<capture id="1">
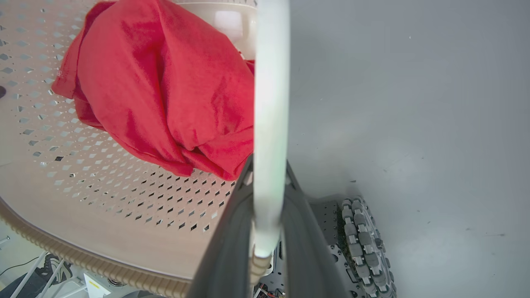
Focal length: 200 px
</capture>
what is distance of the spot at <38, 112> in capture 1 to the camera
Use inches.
That's 9.2 inches.

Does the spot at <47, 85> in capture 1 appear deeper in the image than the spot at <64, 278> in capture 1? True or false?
false

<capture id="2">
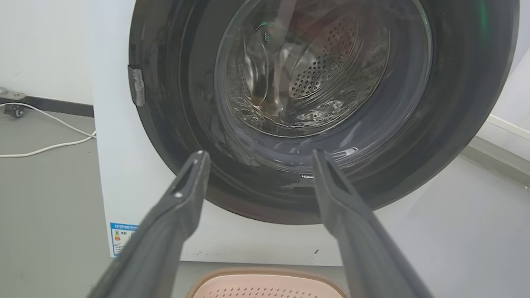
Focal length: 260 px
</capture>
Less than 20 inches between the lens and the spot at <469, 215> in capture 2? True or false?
false

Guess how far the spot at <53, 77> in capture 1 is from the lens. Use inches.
Around 9.8 inches.

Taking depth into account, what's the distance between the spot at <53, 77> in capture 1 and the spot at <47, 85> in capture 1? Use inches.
Roughly 0.5 inches.

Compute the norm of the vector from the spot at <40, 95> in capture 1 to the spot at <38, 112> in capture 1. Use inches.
0.9 inches or so.

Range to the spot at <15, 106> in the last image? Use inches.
It's 36.7 inches away.

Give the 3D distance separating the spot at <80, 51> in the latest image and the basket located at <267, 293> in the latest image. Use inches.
~38.5 inches

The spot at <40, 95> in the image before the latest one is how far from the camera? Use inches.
The depth is 9.4 inches.

